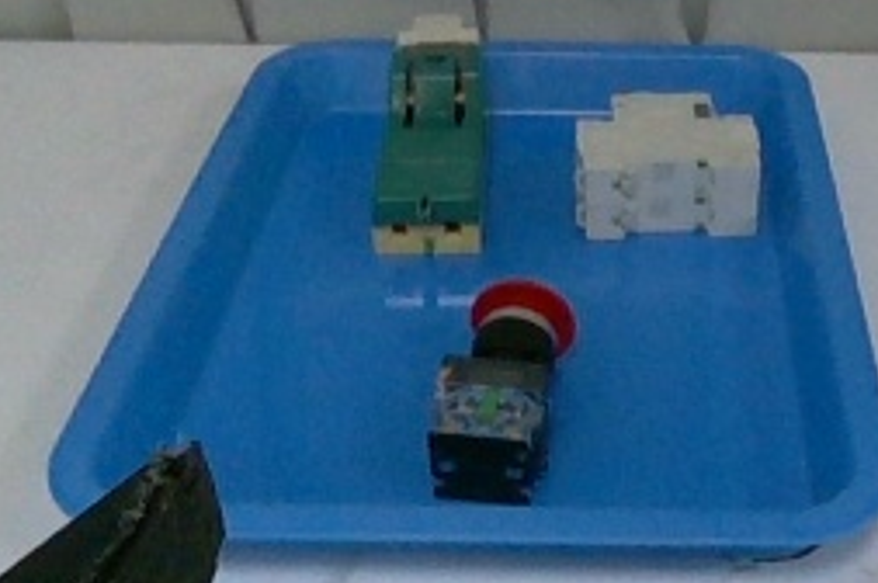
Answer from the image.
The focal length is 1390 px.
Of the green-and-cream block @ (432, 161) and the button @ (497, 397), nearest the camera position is the button.
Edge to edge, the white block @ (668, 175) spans 7.7 cm.
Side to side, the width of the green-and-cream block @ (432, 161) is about 4.3 cm.
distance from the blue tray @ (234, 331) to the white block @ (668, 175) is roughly 18.8 cm
